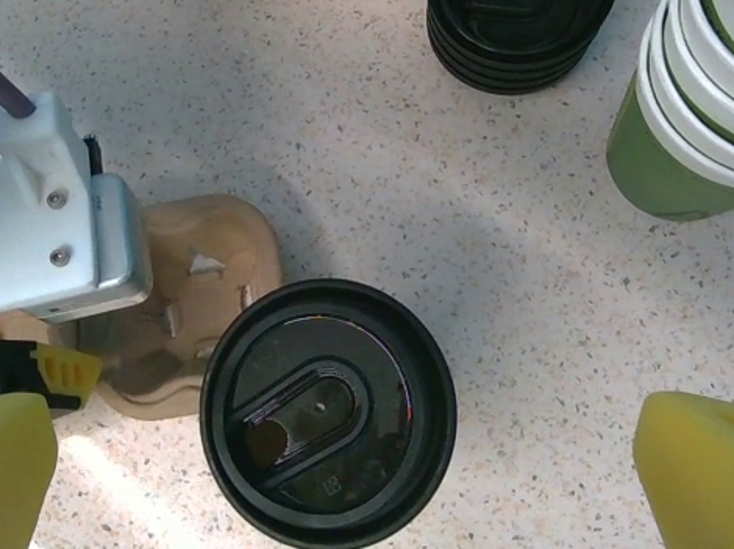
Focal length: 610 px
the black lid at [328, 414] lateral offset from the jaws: 3 mm left.
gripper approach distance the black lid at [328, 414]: 79 mm.
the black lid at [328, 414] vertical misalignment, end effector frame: 80 mm down.
